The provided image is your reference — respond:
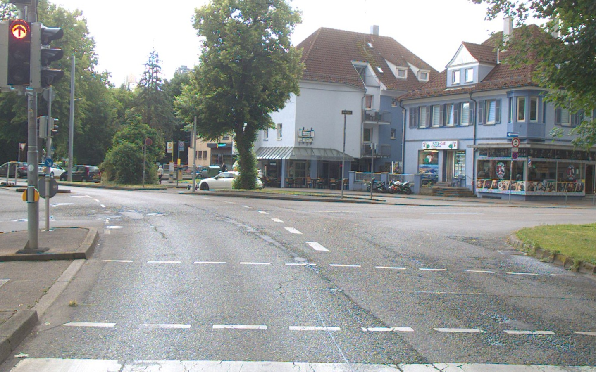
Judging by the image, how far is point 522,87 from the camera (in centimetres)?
4336

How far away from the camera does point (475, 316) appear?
281 inches

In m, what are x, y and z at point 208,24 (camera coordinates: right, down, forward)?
(-4.85, -8.34, 35.72)

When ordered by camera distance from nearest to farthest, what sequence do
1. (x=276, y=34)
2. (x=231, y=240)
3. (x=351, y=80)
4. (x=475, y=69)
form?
1. (x=231, y=240)
2. (x=276, y=34)
3. (x=475, y=69)
4. (x=351, y=80)

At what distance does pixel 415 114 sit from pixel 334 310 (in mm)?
47998

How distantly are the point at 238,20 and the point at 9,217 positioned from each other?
19.8 metres

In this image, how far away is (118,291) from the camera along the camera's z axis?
7.81 m

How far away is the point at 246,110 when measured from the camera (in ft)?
121

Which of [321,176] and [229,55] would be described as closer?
[229,55]

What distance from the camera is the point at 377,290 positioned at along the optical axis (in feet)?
27.4

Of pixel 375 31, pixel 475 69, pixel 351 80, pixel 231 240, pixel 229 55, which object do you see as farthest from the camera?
pixel 375 31

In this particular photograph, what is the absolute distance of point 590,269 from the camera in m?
10.8

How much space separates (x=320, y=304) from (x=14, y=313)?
314cm

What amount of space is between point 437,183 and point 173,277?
4350 centimetres

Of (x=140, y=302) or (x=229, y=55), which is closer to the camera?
(x=140, y=302)

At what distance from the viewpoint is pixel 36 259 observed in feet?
33.0

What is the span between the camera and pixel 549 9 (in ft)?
54.5

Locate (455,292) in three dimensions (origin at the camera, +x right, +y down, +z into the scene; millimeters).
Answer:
(1968, 1275, 8425)

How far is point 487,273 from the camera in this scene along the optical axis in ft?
33.6

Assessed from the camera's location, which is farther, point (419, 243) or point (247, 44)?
point (247, 44)

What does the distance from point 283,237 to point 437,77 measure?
140 feet

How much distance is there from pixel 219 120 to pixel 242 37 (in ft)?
17.4

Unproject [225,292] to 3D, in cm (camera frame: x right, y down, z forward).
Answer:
(-86, 119, 791)
